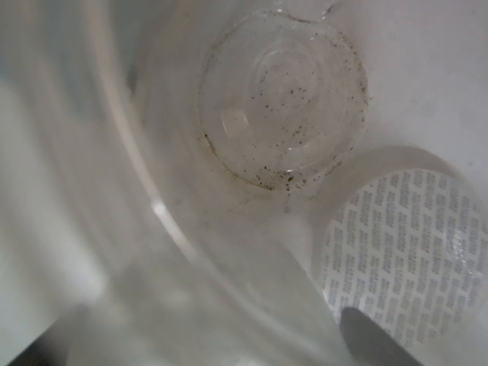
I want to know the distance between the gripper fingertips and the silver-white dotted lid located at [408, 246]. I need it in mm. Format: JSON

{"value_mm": 100}

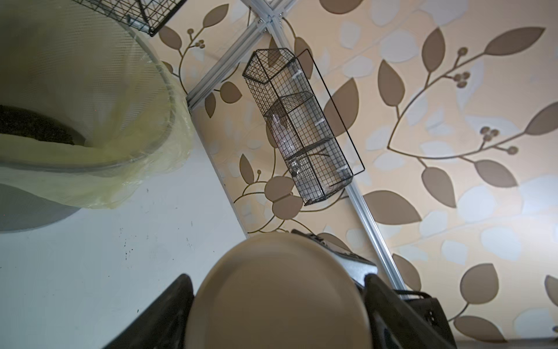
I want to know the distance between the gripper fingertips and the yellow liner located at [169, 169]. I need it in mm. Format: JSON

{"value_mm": 267}

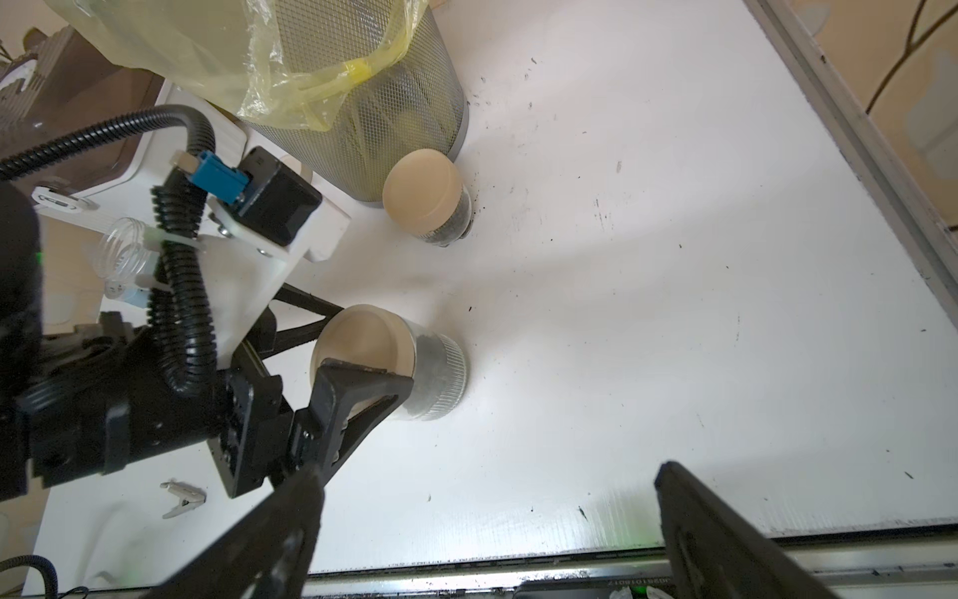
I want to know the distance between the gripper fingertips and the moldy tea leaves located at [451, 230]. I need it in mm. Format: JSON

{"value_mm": 293}

